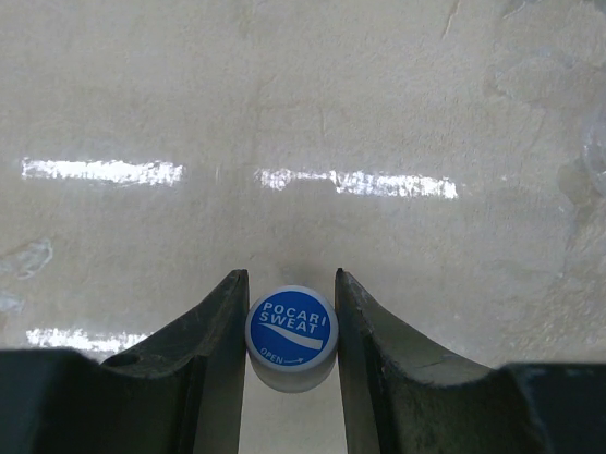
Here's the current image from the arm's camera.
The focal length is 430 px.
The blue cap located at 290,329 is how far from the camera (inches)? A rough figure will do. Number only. 5
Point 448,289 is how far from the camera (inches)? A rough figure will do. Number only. 7
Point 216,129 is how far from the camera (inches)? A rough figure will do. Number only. 7
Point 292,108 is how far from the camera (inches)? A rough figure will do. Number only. 7
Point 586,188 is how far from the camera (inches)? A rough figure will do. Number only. 7
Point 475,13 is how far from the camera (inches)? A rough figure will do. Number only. 7
